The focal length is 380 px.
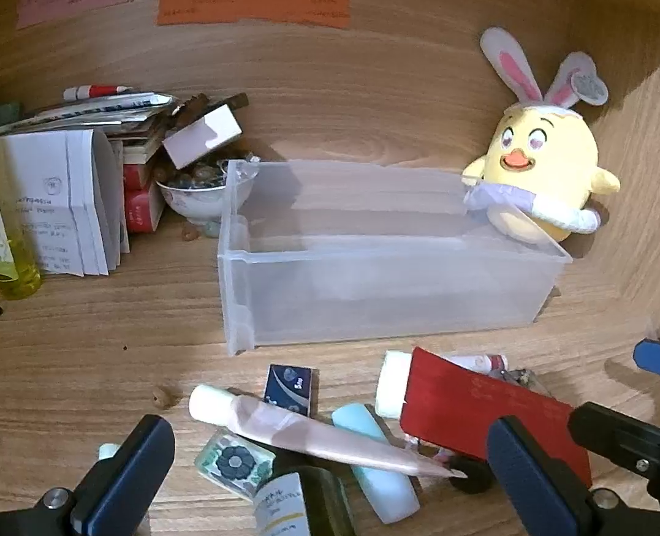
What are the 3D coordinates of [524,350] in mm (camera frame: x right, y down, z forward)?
(158, 63, 270)

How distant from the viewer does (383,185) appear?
0.362 m

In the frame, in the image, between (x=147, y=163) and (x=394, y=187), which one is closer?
(x=147, y=163)

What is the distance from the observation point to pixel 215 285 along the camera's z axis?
29.9cm

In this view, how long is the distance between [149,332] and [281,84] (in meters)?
0.300

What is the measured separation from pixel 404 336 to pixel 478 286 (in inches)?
2.57

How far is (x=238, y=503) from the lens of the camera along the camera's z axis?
154 millimetres

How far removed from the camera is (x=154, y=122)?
11.88 inches

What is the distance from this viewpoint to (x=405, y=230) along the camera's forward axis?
397 mm

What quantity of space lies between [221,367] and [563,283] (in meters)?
0.363

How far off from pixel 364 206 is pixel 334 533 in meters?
0.307

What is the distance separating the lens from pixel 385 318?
0.253m

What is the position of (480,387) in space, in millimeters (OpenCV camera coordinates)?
(83, 64, 187)

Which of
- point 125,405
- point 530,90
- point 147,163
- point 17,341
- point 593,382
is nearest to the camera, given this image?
point 125,405

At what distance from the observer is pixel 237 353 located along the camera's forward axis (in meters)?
0.240

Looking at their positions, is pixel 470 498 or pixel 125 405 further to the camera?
pixel 125 405

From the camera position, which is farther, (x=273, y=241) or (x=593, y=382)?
(x=273, y=241)

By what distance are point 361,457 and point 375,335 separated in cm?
11.5

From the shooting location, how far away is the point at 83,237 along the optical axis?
0.267 metres

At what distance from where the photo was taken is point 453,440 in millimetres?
157

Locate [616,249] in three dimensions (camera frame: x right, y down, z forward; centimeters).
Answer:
(35.6, -3.5, 37.0)

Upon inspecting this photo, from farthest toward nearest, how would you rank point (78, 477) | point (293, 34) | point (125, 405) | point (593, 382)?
1. point (293, 34)
2. point (593, 382)
3. point (125, 405)
4. point (78, 477)

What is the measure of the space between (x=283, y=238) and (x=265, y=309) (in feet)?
0.506
